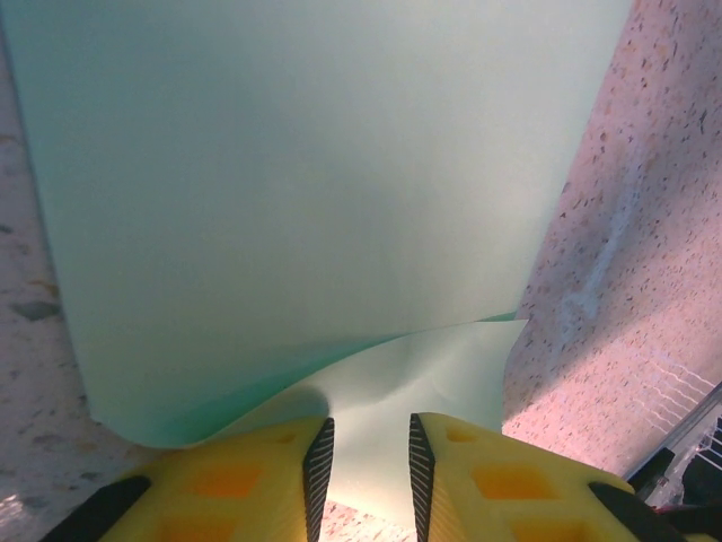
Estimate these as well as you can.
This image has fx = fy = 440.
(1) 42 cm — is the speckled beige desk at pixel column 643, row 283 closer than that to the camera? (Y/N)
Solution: Y
